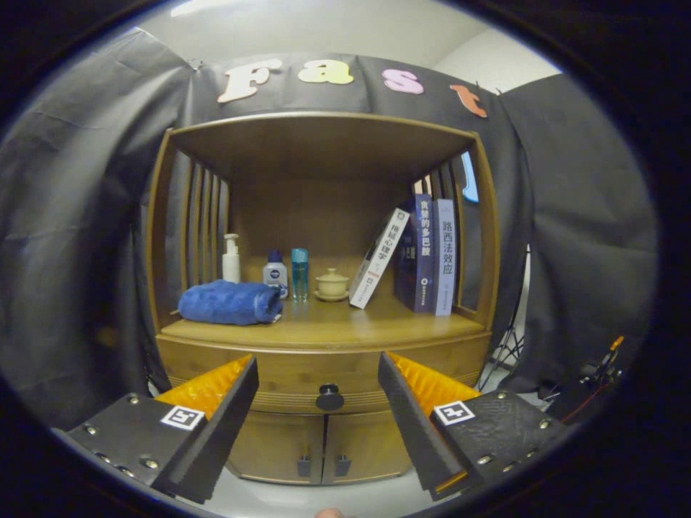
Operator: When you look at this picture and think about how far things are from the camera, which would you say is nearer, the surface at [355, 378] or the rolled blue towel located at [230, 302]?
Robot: surface at [355, 378]
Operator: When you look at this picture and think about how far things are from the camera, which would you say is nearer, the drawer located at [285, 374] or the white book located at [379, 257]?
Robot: drawer
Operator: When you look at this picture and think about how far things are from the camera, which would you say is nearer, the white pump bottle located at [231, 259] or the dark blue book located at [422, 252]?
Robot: dark blue book
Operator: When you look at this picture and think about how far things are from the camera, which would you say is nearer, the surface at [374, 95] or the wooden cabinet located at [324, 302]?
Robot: wooden cabinet located at [324, 302]
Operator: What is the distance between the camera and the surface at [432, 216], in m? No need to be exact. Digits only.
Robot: 0.44
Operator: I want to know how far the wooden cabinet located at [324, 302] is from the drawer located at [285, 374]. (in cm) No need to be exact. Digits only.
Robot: 27
